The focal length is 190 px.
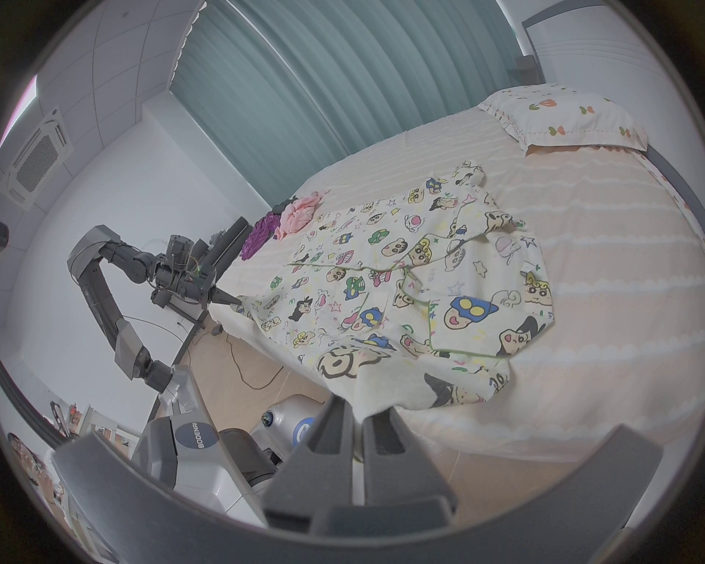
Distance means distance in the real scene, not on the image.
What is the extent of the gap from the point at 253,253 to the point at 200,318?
2209 mm

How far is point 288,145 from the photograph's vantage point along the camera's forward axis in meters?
1.738

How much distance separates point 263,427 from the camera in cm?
43.5

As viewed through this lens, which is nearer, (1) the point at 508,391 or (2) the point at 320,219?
(1) the point at 508,391

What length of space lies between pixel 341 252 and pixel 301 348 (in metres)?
0.232

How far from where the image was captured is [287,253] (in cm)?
65.5

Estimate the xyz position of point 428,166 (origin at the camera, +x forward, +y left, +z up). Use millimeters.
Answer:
(499, -231, 350)

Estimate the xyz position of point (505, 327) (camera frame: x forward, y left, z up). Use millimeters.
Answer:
(147, -144, -43)

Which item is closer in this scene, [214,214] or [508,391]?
[508,391]

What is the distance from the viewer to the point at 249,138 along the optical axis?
178.8 centimetres

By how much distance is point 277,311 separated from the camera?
0.427m

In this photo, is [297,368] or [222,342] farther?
[222,342]

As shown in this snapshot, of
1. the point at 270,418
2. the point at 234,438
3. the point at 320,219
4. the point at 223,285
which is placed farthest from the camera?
the point at 223,285

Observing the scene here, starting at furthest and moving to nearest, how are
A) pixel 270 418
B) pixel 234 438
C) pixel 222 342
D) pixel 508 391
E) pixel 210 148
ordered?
pixel 210 148
pixel 222 342
pixel 270 418
pixel 234 438
pixel 508 391

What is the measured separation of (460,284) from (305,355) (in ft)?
0.835

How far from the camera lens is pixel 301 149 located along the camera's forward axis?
173.2 centimetres

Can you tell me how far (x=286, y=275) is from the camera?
0.528 metres

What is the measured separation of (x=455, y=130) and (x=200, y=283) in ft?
3.410

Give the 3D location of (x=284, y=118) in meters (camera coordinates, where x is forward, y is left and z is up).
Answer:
(1.476, 0.689, 1.639)

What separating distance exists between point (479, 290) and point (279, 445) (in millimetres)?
568

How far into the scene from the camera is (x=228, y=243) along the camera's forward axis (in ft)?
7.562

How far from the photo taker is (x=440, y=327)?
192 millimetres

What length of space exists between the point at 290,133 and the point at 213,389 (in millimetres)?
2453
